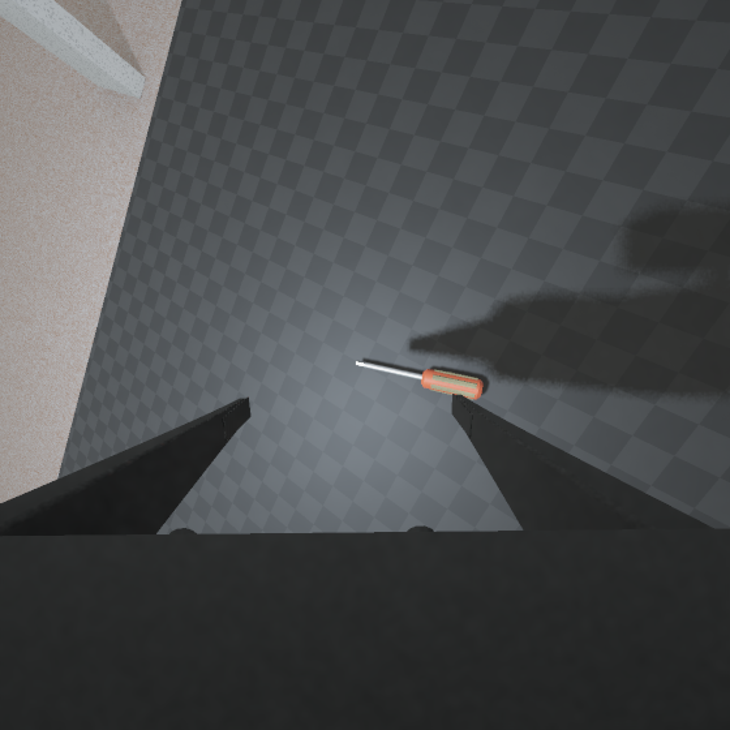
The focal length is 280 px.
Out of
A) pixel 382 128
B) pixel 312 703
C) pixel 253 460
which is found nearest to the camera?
pixel 312 703

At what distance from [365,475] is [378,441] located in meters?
0.042

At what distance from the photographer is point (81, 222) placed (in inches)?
73.18

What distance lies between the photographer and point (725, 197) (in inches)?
7.72

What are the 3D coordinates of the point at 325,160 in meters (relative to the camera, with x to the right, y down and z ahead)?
(-0.044, -0.226, 0.308)

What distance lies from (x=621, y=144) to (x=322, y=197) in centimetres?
26.4

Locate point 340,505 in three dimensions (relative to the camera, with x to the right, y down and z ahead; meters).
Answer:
(-0.027, 0.158, 0.315)

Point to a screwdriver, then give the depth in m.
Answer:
(437,379), 0.253 m

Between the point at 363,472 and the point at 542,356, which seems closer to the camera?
the point at 542,356

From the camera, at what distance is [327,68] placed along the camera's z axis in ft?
0.995

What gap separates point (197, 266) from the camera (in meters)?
0.383

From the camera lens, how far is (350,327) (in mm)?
304

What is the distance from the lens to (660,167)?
0.683 ft

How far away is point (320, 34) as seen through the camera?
305mm

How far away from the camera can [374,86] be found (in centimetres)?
28.5

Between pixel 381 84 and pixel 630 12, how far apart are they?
0.199 meters

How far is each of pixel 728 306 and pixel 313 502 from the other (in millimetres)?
399

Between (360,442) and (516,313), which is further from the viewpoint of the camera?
(360,442)
